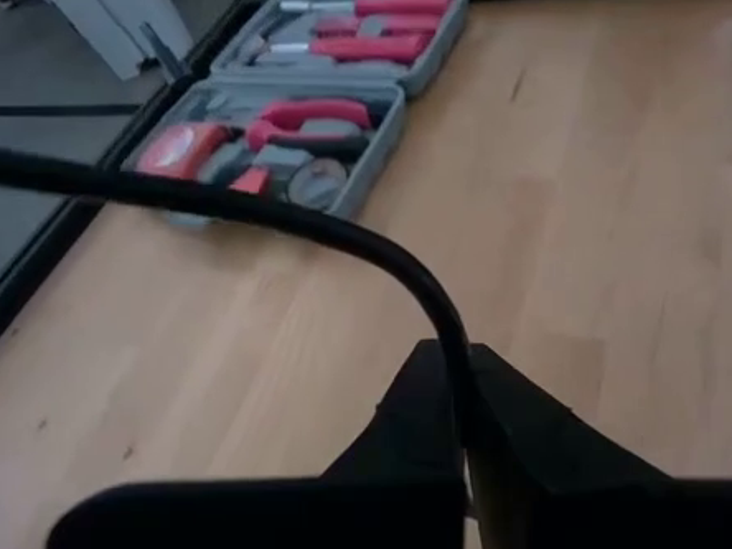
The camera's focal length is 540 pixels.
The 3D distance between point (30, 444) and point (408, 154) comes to 28.5 centimetres.
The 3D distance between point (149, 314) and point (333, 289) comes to 12.7 centimetres.
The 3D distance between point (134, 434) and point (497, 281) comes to 21.2 centimetres.
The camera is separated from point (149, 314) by 35.1 centimetres.
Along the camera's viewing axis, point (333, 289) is 31.0 centimetres out.
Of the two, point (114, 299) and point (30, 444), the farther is point (114, 299).
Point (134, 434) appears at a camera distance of 29.9 centimetres.
